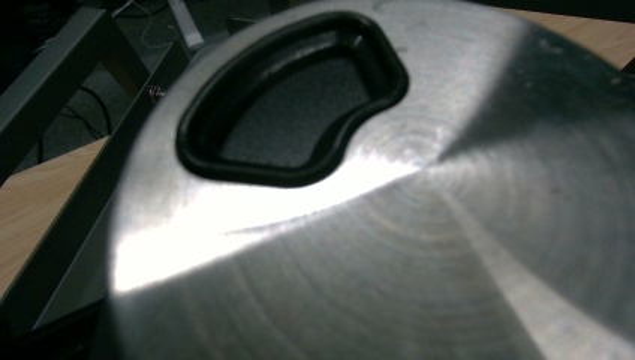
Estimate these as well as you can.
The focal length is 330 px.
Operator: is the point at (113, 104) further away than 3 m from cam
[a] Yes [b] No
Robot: b
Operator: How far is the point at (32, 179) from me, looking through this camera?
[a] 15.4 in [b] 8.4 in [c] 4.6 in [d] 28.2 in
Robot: a
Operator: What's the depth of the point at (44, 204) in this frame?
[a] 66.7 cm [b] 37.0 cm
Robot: b
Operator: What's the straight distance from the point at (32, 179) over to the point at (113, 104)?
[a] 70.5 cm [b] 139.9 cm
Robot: b
